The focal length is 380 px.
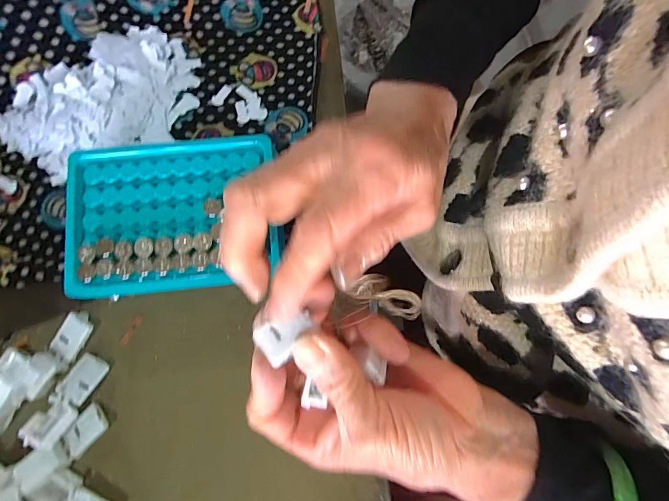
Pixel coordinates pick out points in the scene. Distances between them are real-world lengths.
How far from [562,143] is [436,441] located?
6.18 inches

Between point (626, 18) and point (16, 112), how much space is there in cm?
37.3

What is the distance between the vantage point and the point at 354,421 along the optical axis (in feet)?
0.555

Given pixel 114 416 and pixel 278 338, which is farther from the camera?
pixel 114 416

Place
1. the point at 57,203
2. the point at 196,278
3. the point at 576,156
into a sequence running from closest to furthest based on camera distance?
the point at 576,156 → the point at 196,278 → the point at 57,203

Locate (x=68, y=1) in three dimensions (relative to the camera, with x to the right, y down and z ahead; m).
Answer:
(-0.192, -0.180, 0.275)

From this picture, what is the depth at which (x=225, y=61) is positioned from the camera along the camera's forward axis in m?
0.295

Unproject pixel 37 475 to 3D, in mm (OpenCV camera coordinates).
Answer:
(-180, 137, 232)

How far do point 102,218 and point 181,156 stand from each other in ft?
0.209

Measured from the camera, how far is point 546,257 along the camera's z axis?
190 mm

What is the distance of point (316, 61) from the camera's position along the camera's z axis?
0.960 feet

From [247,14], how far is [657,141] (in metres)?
0.292

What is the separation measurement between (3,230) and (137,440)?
17.4 centimetres

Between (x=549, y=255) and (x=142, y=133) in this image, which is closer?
(x=549, y=255)

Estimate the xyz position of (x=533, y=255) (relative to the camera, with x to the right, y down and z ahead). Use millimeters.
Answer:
(101, 3, 194)

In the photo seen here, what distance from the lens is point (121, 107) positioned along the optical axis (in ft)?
0.908

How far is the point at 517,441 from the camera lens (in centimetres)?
19.6

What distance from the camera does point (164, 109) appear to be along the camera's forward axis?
11.08 inches

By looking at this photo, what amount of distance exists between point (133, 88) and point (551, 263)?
11.72 inches

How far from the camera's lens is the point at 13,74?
0.277 meters

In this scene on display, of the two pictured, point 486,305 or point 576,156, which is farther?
point 486,305

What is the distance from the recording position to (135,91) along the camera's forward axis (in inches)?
10.98

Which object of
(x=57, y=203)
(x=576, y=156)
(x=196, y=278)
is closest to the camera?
(x=576, y=156)
